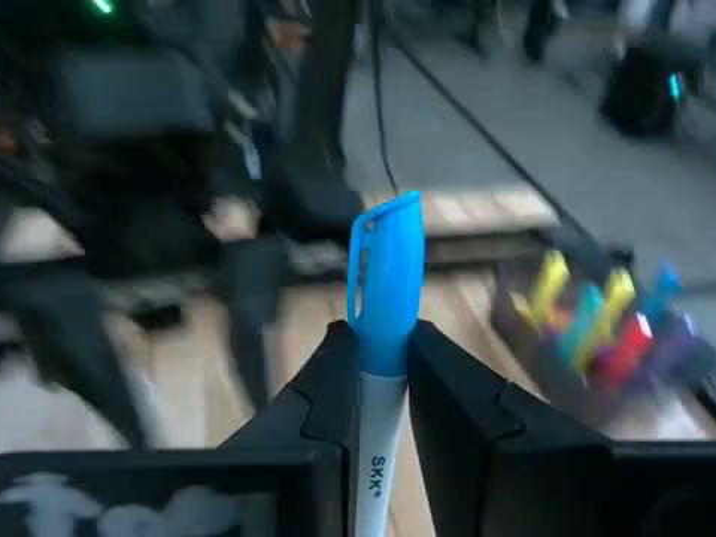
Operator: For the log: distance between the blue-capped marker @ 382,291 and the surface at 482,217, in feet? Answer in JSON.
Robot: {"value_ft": 2.2}
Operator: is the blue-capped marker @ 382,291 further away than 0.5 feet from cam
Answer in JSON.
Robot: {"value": false}
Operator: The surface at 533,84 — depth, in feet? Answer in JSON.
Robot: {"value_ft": 12.6}
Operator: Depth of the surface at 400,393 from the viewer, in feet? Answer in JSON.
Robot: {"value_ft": 0.3}
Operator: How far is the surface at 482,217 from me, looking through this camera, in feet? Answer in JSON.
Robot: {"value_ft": 2.4}
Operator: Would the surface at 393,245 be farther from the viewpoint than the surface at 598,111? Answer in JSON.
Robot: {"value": false}
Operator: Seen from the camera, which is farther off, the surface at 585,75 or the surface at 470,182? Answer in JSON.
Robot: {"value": "surface at 585,75"}
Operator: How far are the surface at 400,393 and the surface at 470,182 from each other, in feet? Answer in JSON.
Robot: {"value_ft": 8.4}
